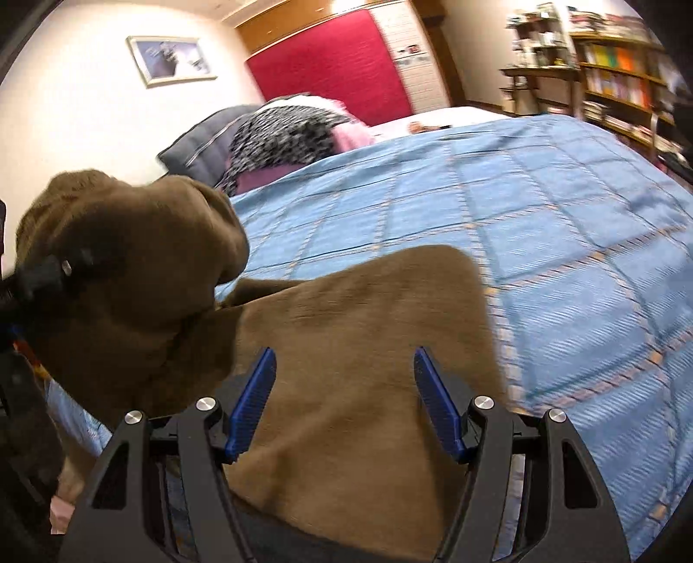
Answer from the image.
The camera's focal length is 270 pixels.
What's the 3D distance point (562, 348) to the grey cushion seen at (203, 143)?
1903 millimetres
I want the one farther from the camera, the grey cushion seen at (203, 143) or the blue quilted bed seen at (541, 225).
The grey cushion
Pick the nearer of point (314, 360) and point (260, 166).
Point (314, 360)
Please compute the straight-line distance between the blue quilted bed seen at (541, 225) and point (532, 400).
229 millimetres
Is it point (517, 151) or point (436, 277) that's closer to the camera?
Point (436, 277)
